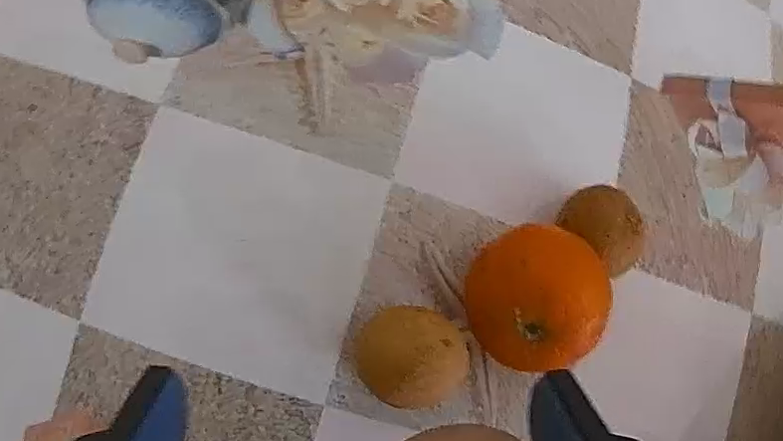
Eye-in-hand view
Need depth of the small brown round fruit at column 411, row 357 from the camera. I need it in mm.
134 mm

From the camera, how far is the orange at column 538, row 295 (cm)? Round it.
13 cm

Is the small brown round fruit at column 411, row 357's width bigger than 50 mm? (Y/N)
N

